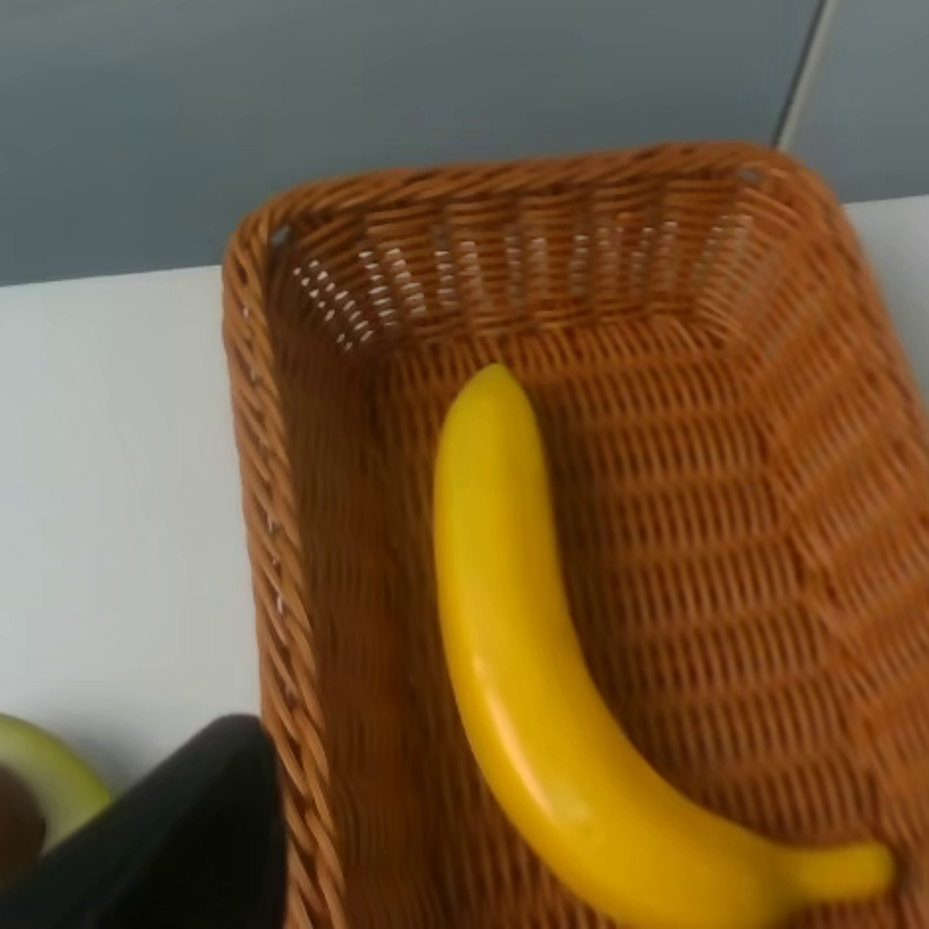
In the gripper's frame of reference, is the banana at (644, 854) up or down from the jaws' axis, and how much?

The banana at (644, 854) is 5.3 in down.

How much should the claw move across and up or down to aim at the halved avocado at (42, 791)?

Shift 6.0 in left and 4.9 in down.

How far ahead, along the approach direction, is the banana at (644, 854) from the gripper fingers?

5.4 in from the fingertips.

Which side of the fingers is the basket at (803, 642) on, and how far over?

Probably 2.1 in right.

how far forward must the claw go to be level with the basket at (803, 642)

Looks like 8.7 in.

